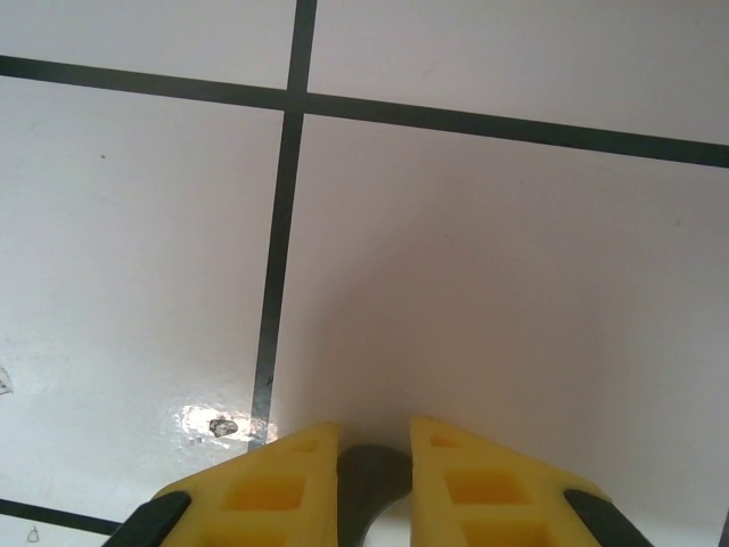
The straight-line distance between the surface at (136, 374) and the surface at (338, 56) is 7.9 cm.
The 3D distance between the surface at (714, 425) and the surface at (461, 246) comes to 6.1 cm.
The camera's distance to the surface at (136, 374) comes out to 9.8 cm.
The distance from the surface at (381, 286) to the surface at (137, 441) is 6.6 cm.
